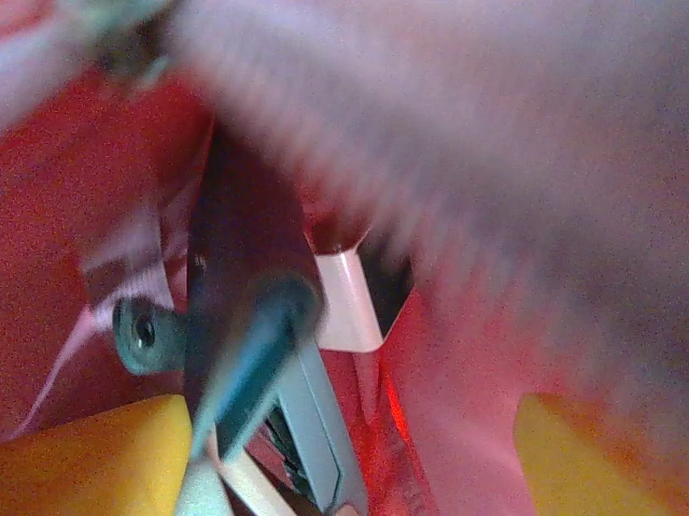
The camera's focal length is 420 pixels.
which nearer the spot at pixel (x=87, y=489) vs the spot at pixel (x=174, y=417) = the spot at pixel (x=87, y=489)
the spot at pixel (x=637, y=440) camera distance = 7.0 centimeters
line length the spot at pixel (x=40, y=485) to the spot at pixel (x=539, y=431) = 8.6 centimeters
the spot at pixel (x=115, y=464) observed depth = 6.8 centimeters
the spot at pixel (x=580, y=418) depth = 7.6 centimeters
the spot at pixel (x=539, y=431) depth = 8.3 centimeters
